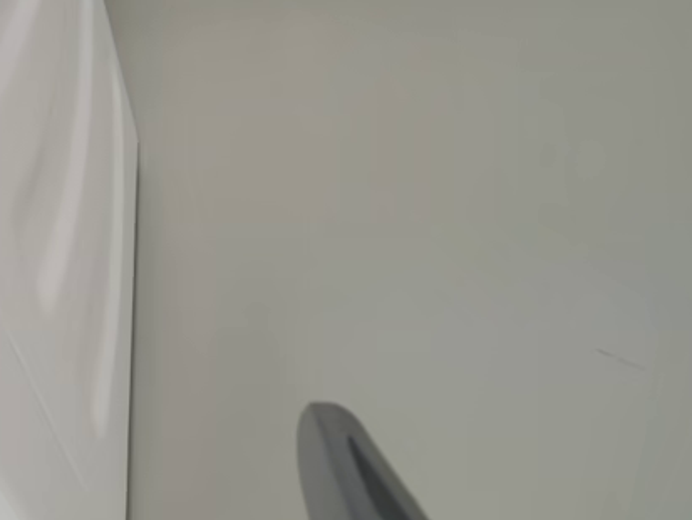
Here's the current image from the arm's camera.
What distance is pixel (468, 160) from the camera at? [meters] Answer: 0.628 m
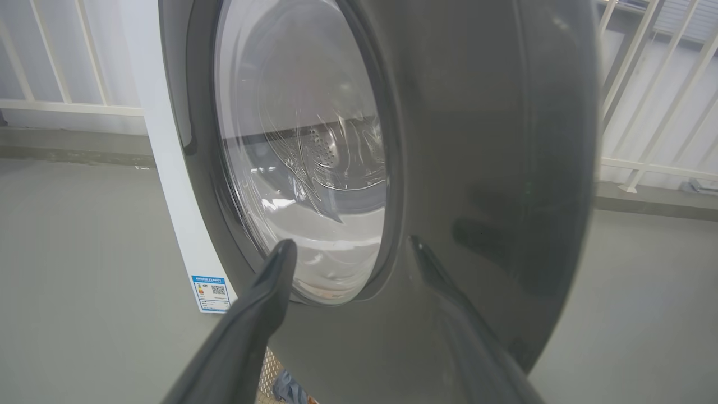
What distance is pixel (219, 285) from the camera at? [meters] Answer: 0.565 m
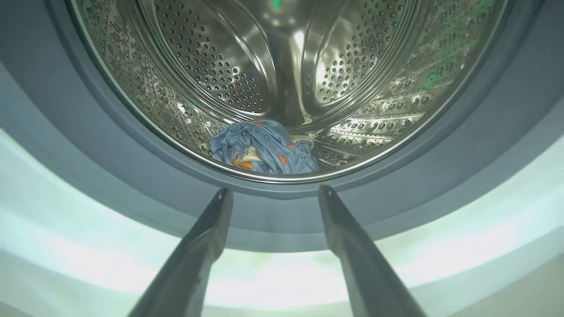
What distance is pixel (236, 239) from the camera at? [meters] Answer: 0.173 m
